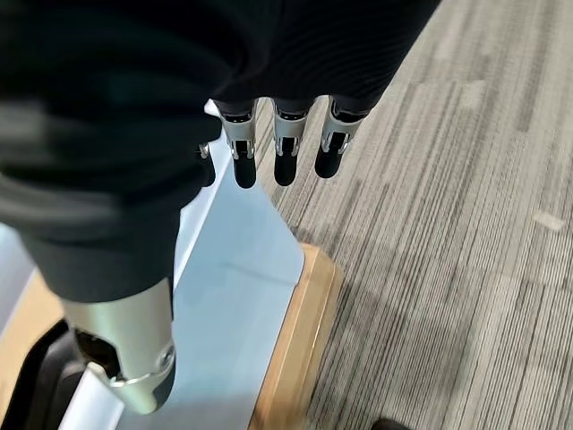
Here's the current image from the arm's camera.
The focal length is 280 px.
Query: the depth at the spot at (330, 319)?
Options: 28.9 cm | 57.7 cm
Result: 57.7 cm
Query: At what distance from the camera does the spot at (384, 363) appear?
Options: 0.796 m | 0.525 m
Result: 0.525 m
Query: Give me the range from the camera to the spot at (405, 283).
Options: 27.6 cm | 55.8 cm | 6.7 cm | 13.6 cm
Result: 55.8 cm
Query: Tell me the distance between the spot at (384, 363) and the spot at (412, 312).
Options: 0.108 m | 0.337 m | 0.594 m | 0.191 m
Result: 0.108 m
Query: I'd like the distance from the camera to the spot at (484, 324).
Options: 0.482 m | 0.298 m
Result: 0.482 m
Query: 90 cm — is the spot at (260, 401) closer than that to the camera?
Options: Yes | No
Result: Yes
